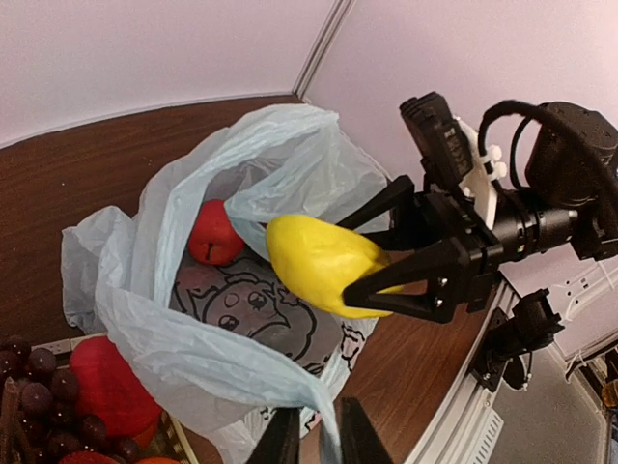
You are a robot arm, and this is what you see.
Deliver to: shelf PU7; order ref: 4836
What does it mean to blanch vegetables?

Boil them briefly, then cool them quickly

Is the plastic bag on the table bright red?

No, it's a pale bluish white.

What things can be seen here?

Robot arm, plastic bag, fruit, table

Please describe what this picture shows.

A black robot gripper holds a yellow object over an open, pale plastic bag on a dark wooden surface, with dark grapes and red items at the lower left.

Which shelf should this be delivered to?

PU7

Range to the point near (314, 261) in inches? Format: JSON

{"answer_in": 7.7}

